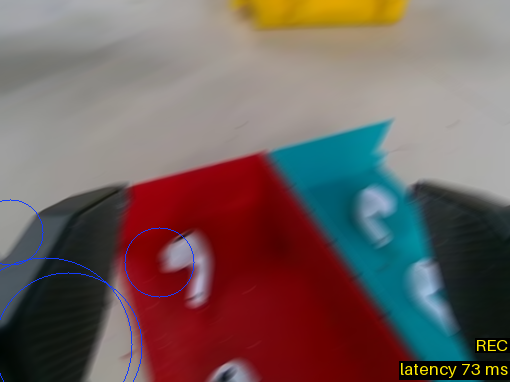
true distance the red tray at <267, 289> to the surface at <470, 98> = 23.0 cm
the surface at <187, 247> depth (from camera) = 18.3 cm
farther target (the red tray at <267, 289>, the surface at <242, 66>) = the surface at <242, 66>
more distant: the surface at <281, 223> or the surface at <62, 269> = the surface at <281, 223>
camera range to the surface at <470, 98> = 31.1 cm
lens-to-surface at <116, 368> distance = 16.0 cm
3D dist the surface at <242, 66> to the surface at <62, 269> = 28.5 cm
